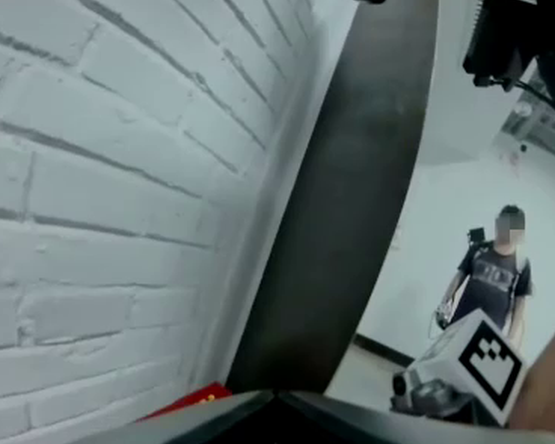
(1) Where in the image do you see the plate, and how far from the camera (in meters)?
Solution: I don't see the plate anywhere in the frame.
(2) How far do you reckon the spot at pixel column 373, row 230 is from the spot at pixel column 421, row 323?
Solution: Around 2.731 m.
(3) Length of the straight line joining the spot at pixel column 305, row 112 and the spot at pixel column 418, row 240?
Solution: Around 2.793 m.
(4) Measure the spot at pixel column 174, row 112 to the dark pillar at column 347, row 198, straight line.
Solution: Around 0.298 m.
